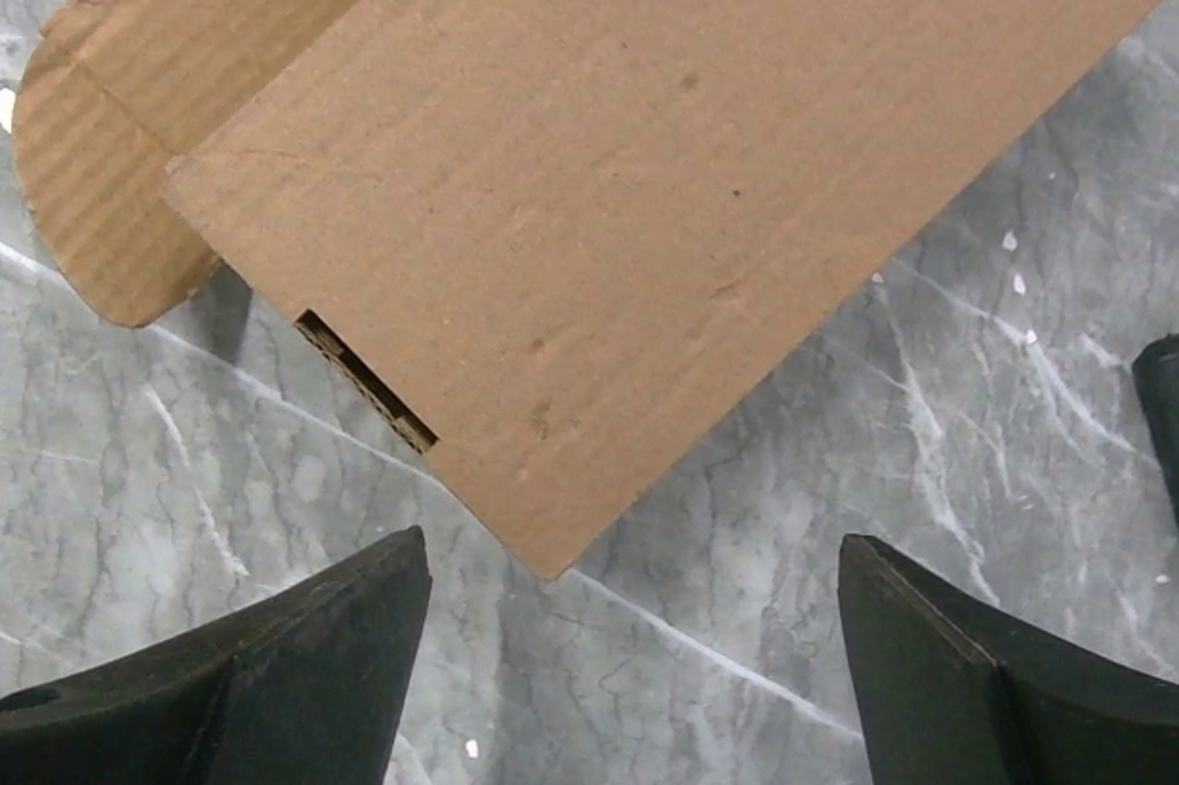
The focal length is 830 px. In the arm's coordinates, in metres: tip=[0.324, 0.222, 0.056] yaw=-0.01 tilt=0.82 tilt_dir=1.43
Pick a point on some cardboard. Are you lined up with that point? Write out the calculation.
Cardboard: pixel (562, 199)
Spot straight below the gripper: (613, 520)
Error right in the picture ≈ -0.013 m
Error up in the picture ≈ 0.062 m
Picture right, in the arm's axes = (cos(yaw), sin(yaw)) = (cos(-0.01), sin(-0.01)) = (1.000, -0.010)
Picture up, in the arm's axes = (-sin(yaw), cos(yaw)) = (0.010, 1.000)
Move = error right · picture right + error up · picture up = -0.013 · (1.000, -0.010) + 0.062 · (0.010, 1.000) = (-0.012, 0.062) m
Goal = tip + move = (0.324, 0.222) + (-0.012, 0.062) = (0.312, 0.284) m
Length of the move = √((-0.012)² + 0.062²) = 0.063 m
Lined up (within 0.02 m)? 0.063 ≥ 0.02, so no
